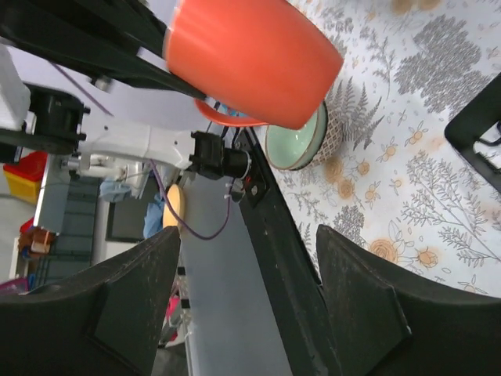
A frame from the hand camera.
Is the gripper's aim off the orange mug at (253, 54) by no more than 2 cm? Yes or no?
no
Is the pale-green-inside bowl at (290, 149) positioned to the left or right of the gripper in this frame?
right
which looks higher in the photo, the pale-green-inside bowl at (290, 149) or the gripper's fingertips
the pale-green-inside bowl at (290, 149)
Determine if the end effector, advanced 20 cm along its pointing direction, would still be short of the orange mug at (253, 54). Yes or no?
no
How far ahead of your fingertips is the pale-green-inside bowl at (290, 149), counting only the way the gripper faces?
27.0 cm
